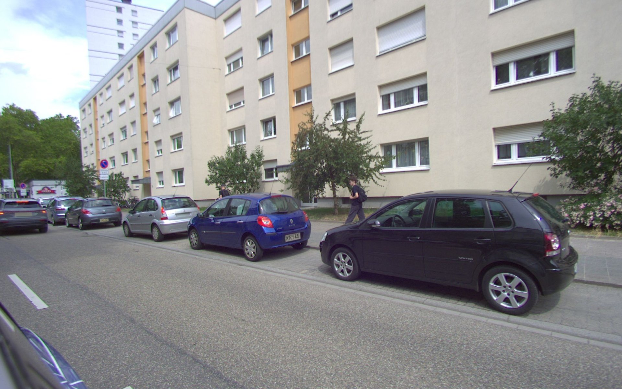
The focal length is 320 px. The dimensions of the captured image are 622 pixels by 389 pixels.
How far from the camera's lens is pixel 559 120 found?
29.9 ft

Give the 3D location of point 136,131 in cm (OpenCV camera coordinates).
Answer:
(-1721, -611, 3276)

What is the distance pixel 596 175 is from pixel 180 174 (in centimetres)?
2637

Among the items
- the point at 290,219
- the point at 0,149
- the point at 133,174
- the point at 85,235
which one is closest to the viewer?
the point at 290,219

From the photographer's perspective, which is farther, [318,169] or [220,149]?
[220,149]

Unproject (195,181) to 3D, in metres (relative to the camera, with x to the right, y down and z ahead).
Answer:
(-8.42, -0.89, 24.59)

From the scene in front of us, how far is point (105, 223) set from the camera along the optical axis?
15.7m

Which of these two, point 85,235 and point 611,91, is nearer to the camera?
point 611,91

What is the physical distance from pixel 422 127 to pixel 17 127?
75.0m

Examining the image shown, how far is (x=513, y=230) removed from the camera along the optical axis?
3891mm

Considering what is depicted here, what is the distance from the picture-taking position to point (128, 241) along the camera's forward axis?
11.3m

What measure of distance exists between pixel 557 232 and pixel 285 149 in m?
17.7

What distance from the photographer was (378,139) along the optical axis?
15.7m

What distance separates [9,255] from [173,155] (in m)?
18.9

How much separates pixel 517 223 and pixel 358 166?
383 inches

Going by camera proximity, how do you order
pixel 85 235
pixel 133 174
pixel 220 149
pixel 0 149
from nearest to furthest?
pixel 85 235
pixel 220 149
pixel 133 174
pixel 0 149

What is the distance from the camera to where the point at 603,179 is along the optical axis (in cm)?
817

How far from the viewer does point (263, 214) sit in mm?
7181

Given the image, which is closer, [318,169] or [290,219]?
[290,219]

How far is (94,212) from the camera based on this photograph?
608 inches

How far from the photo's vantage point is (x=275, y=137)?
21.2 metres

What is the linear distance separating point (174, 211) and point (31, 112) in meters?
76.2

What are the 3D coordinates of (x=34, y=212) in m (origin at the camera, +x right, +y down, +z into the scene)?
(-11.20, 0.76, 13.33)
